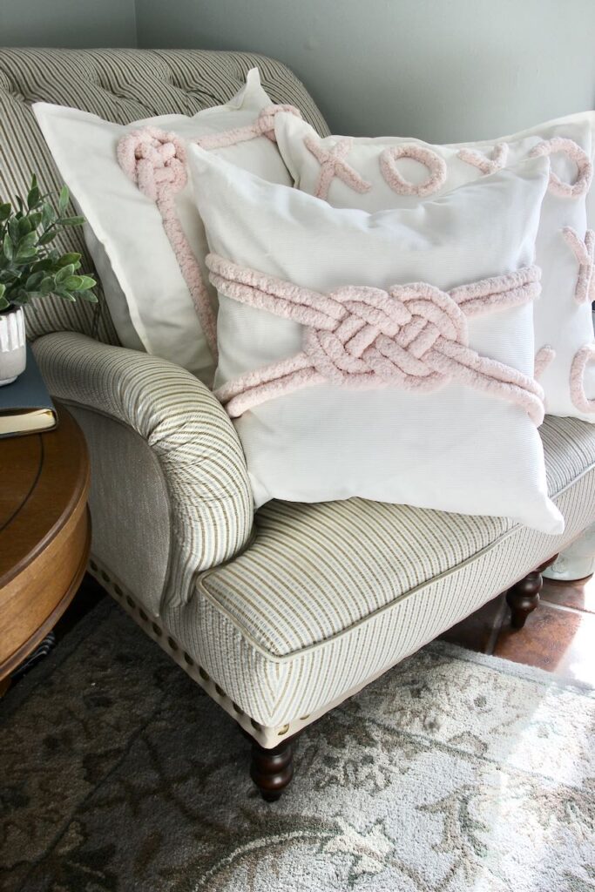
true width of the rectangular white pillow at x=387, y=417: 0.53 m
